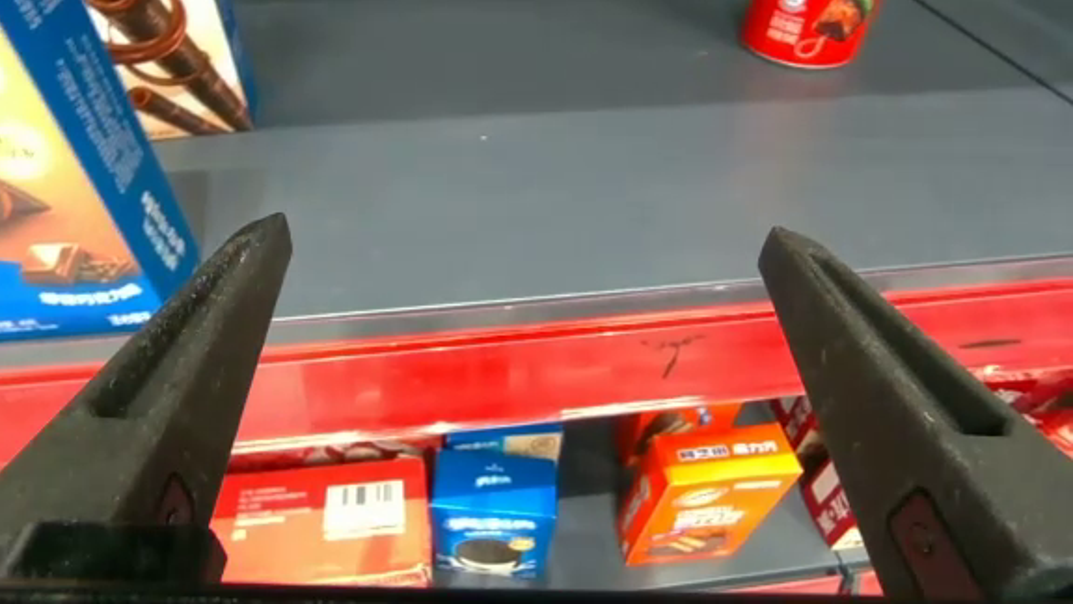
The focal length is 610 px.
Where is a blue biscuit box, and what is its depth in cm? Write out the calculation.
Position in the image: (496, 489)
Opposite edges: (433, 507), (554, 519)
Apparent size = sqrt((554 - 433)**2 + (519 - 507)**2) = 122 px
Actual size ~ 8.9 cm
Distance from the camera = focal length * actual size / apparent size = 610 * 8.9 / 122 = 44.5 cm
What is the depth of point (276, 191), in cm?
26.2
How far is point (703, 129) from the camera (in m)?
0.301
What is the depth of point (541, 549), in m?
0.484
